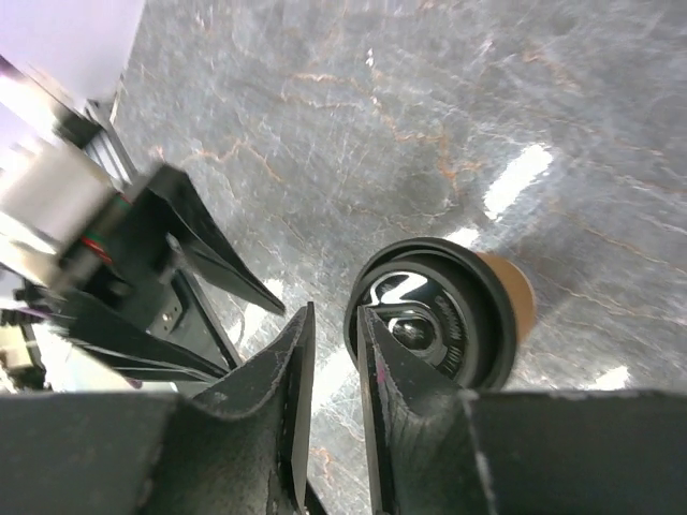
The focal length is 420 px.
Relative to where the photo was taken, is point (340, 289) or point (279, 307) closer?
point (279, 307)

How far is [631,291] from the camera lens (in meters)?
0.225

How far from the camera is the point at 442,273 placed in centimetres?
19.0

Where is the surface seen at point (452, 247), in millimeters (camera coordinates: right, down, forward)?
(52, -5, 196)

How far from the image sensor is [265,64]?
0.397m

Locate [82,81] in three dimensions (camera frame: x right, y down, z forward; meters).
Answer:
(-0.402, -0.275, 0.644)

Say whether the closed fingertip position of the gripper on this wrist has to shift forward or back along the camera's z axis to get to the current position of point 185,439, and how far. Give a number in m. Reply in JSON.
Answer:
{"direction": "back", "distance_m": 0.106}

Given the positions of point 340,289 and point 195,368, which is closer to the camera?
point 195,368

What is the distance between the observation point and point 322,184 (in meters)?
0.362

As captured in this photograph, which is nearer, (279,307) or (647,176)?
(647,176)

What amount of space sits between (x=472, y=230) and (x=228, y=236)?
0.899ft

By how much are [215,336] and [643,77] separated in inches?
17.50

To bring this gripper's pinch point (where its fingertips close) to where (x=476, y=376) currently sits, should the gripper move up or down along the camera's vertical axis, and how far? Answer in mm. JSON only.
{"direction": "down", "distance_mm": 30}

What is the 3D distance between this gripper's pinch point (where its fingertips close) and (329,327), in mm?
224

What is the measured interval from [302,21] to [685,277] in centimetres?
33.6

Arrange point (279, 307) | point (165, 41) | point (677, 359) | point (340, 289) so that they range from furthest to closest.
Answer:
point (165, 41)
point (340, 289)
point (279, 307)
point (677, 359)

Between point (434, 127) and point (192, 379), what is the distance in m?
0.234

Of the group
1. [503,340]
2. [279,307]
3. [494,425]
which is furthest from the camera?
[279,307]

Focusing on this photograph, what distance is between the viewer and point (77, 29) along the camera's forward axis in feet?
1.932

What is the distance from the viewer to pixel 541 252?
25.3 cm

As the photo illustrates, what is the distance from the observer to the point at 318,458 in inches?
15.34

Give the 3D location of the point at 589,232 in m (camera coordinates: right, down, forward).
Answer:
(0.140, -0.015, 0.236)

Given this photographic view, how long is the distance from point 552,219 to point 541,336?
0.235 ft

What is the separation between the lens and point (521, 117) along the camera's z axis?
254mm

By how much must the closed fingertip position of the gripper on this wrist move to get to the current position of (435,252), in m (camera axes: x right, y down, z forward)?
(0.047, -0.023, 0.052)

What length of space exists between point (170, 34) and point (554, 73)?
450 millimetres

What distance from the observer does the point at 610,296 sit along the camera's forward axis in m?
0.231
